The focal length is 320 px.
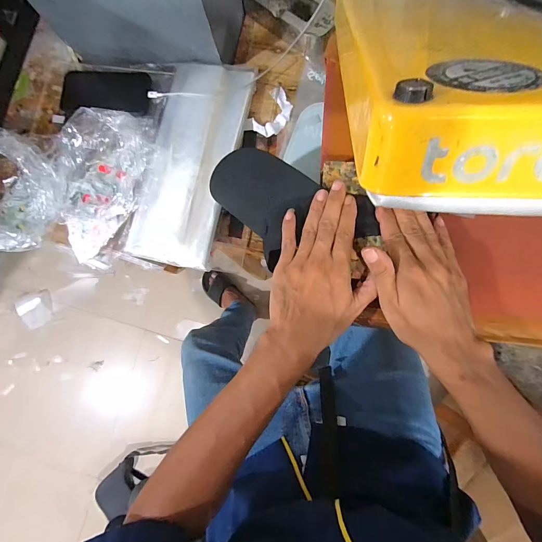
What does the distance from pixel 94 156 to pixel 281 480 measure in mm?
603

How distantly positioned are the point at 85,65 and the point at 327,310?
27.75 inches

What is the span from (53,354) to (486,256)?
1.59 metres

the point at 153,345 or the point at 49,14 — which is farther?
the point at 153,345

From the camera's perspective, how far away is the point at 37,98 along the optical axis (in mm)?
620

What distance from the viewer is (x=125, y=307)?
1.35 m

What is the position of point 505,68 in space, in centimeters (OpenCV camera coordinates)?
(9.5, -8.2, 13.0)

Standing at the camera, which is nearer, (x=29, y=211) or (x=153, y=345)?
(x=29, y=211)

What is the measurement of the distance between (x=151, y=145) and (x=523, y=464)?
2.122 ft

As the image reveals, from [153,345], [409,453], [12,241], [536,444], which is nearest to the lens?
[536,444]

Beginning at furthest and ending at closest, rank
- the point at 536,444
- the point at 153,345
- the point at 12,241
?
1. the point at 153,345
2. the point at 12,241
3. the point at 536,444

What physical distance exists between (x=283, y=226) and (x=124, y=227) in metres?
0.32

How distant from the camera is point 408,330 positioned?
321 millimetres

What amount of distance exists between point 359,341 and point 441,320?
0.29 metres

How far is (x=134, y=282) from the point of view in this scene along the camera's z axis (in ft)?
4.41

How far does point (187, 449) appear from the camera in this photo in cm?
32.5

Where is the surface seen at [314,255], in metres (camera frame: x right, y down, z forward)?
(0.047, -0.017, 0.343)

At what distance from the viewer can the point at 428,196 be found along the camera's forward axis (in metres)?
0.13

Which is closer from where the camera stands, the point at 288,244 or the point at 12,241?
the point at 288,244

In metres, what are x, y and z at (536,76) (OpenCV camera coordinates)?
(0.101, -0.074, 0.121)

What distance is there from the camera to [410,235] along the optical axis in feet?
1.12

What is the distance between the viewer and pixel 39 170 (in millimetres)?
520

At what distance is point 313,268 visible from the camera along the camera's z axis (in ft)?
1.11
